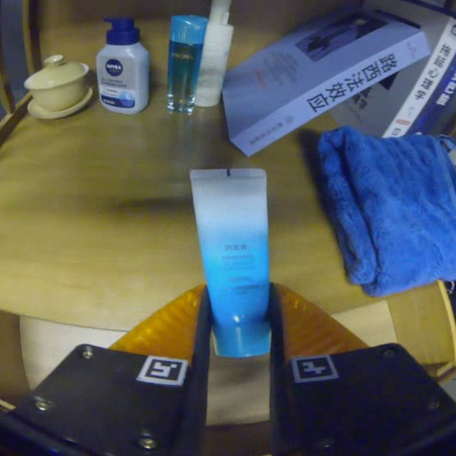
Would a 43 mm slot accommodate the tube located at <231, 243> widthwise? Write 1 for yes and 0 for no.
1
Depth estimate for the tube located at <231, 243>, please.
0.120 m
